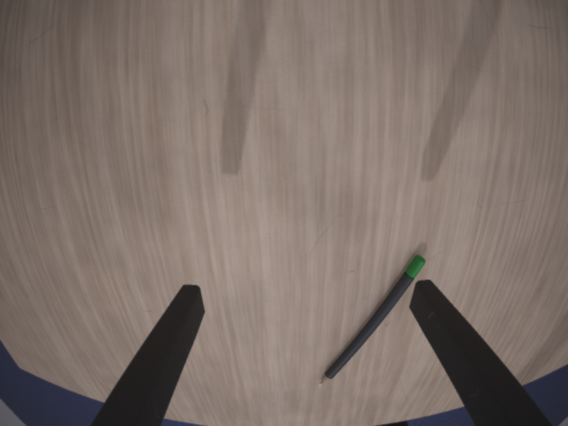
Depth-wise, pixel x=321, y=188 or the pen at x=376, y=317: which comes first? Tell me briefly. Pixel x=321, y=188 is closest.
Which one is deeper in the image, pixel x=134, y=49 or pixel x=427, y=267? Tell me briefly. Pixel x=427, y=267, it's more distant.
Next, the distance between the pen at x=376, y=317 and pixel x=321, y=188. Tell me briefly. It comes to 0.090 metres.
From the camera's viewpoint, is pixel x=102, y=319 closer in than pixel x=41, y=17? No
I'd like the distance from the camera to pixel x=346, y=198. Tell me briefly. 0.143 metres or so.
